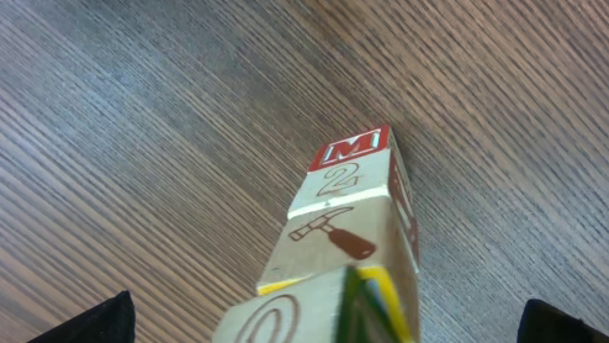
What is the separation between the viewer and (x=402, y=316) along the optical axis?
8.2 centimetres

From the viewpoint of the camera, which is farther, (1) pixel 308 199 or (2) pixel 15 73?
(2) pixel 15 73

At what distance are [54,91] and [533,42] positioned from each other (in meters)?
0.20

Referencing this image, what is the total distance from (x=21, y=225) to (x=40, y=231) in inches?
0.45

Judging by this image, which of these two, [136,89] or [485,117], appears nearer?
[485,117]

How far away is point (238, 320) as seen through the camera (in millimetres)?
79

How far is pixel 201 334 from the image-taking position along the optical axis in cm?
23.3

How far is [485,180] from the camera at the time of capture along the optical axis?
160 millimetres

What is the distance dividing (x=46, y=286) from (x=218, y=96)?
0.565 ft

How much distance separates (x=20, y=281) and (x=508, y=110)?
0.28 m

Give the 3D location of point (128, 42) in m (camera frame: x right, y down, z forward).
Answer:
(-0.073, -0.054, 0.170)

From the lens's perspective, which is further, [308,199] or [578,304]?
[578,304]

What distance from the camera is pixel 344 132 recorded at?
16.5 cm

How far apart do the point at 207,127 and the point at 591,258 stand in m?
0.17

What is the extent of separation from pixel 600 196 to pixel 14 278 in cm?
31.3

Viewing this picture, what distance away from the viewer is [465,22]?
0.14m

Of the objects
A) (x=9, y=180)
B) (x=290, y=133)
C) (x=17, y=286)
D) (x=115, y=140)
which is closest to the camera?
(x=290, y=133)

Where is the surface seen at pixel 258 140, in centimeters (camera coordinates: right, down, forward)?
(-2.0, -1.4, 17.5)

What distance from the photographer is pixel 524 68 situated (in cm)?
14.0

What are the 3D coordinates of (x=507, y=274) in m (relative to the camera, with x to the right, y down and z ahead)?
(0.092, 0.047, 0.175)

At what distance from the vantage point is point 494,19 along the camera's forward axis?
5.34 inches

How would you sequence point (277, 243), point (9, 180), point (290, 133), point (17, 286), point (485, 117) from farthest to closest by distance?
point (17, 286)
point (9, 180)
point (290, 133)
point (485, 117)
point (277, 243)

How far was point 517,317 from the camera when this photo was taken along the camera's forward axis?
0.18 metres
